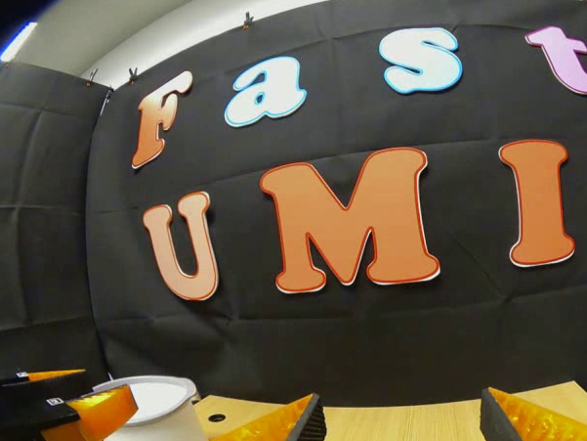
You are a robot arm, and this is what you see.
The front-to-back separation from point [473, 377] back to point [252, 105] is 22.1 cm.
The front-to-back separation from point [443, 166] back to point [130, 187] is 33.8 cm.
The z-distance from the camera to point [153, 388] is 48.5 cm.
